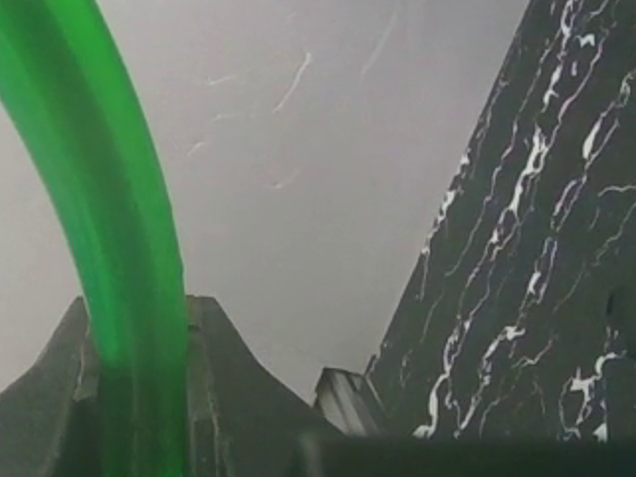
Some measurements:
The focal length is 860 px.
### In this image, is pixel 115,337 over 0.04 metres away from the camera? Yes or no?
Yes

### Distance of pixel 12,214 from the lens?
0.730 metres

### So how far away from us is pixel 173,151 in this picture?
0.745 metres

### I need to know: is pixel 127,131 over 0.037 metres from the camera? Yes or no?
Yes

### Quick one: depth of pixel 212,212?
0.778 metres

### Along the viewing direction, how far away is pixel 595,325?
0.552 metres

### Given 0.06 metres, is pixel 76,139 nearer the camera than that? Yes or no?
No

